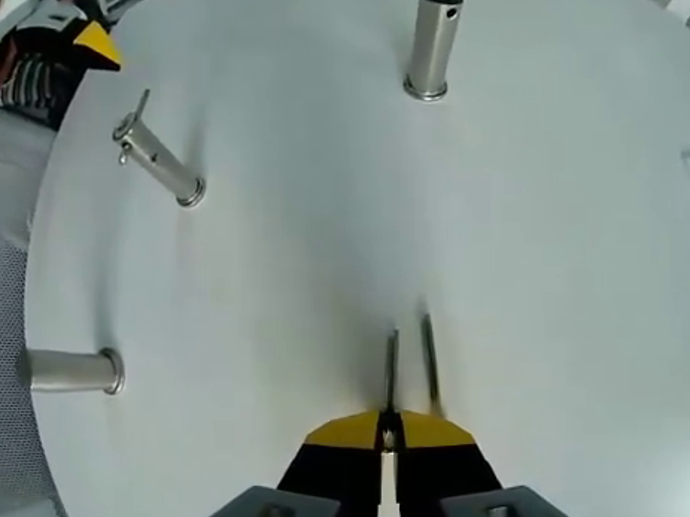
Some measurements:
### Camera-to-spot at pixel column 535, row 440 range? No need to be exact.
about 4 inches

### Which is nearer in depth, the spot at pixel column 522, row 267 or the spot at pixel column 227, row 184?
the spot at pixel column 522, row 267

### Between the spot at pixel column 407, row 201 and the spot at pixel column 570, row 61, what's closest to the camera?
the spot at pixel column 407, row 201

### Q: distance between the spot at pixel column 522, row 267 and the spot at pixel column 570, row 61? No need to be exact.
about 8 inches

### Give me the depth of the spot at pixel column 310, row 228. No need to be exact.
about 6 inches

